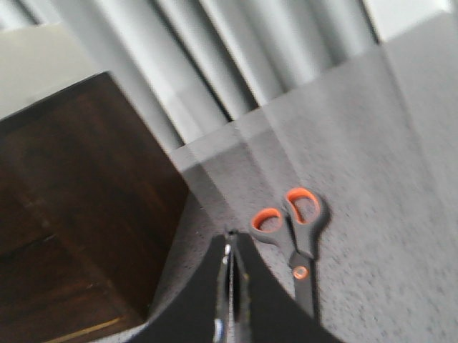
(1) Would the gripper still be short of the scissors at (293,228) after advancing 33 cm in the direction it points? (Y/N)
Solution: N.
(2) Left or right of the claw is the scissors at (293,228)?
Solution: Right.
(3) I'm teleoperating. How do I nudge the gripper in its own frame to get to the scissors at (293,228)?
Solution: Right: 5.8 cm, then down: 9.6 cm, then forward: 17.8 cm.
